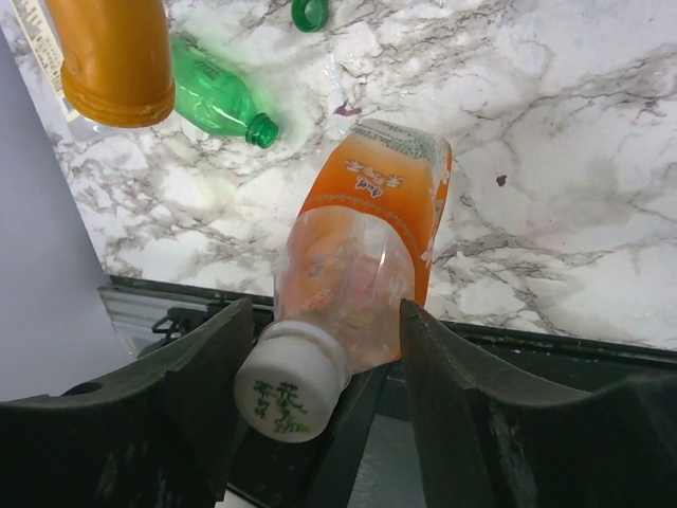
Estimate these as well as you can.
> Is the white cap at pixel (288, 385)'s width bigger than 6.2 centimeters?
No.
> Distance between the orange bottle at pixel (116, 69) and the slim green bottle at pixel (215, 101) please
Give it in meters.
About 0.330 meters.
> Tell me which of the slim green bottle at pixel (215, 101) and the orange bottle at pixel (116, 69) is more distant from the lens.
The slim green bottle.
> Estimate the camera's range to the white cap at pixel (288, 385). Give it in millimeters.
About 112 millimeters.
